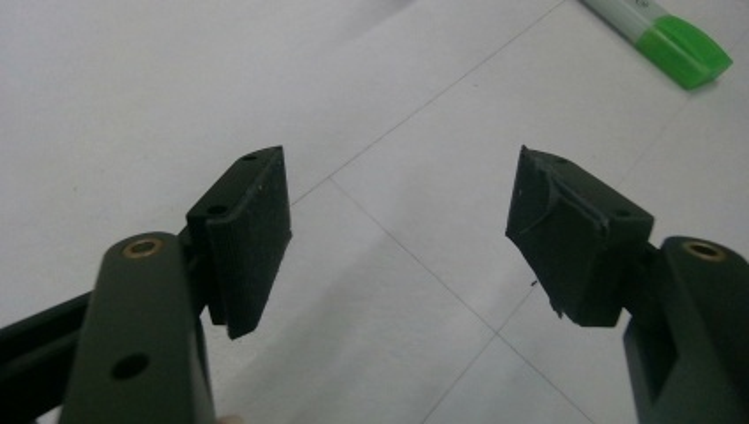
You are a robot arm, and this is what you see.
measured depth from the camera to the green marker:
19 centimetres.
